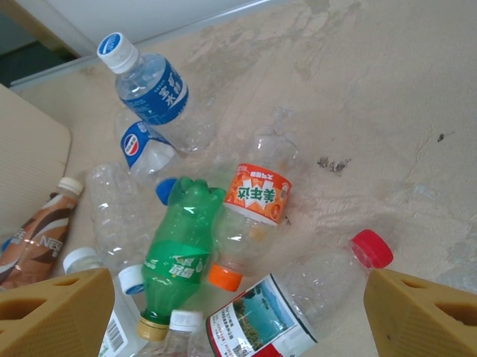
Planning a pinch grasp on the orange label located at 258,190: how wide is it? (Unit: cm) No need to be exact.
approximately 5 centimeters
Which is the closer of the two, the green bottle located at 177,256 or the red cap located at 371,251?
the red cap
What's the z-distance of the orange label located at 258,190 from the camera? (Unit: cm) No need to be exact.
approximately 26 centimeters
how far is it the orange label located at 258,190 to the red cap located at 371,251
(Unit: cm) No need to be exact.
approximately 10 centimeters
